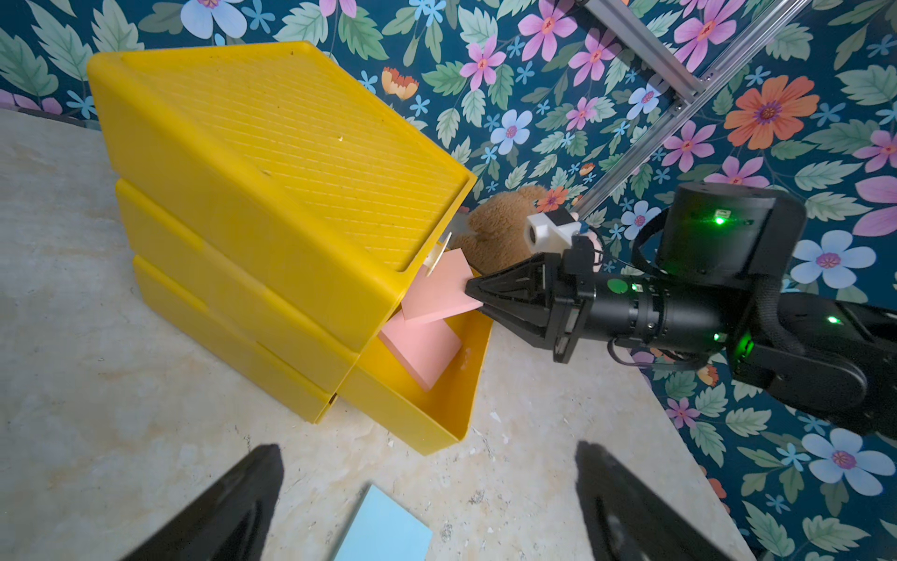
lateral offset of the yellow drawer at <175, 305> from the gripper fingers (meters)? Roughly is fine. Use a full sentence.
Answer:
The side-to-side move that centers the gripper on the yellow drawer at <175, 305> is 0.23 m to the left.
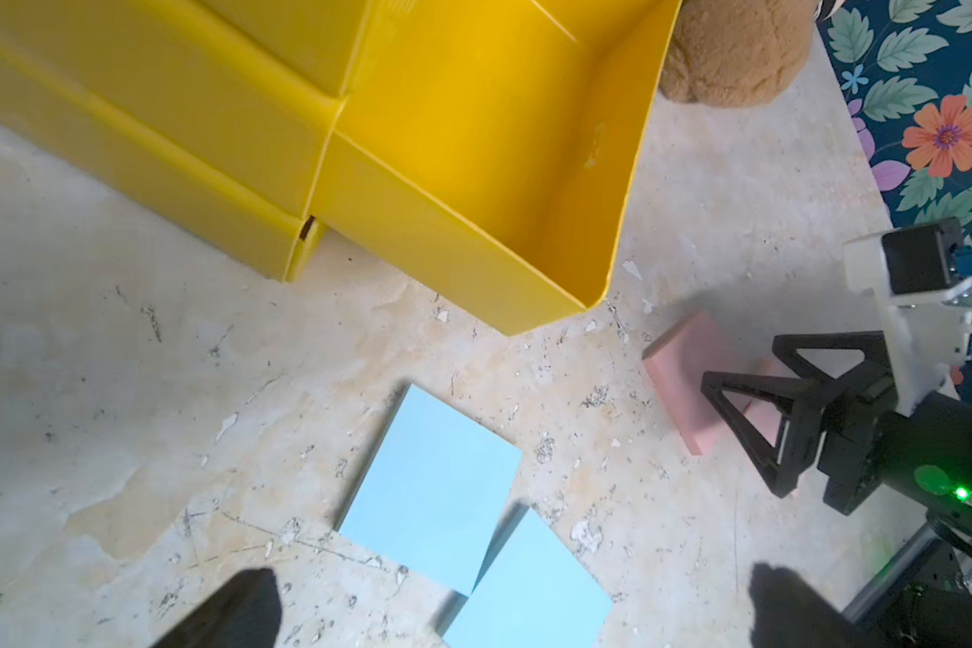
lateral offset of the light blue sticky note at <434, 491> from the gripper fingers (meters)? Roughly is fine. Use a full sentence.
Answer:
The side-to-side move that centers the gripper on the light blue sticky note at <434, 491> is 0.05 m to the left.
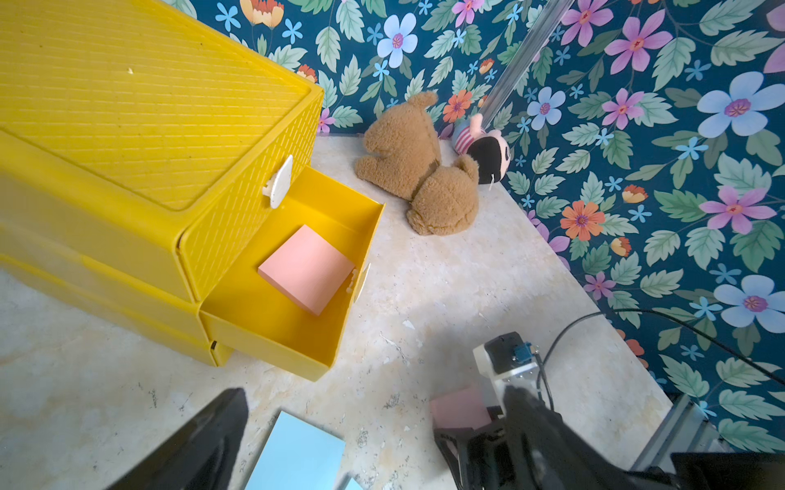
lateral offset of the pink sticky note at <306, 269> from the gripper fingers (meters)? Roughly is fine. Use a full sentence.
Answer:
The side-to-side move that centers the gripper on the pink sticky note at <306, 269> is 0.08 m to the left.
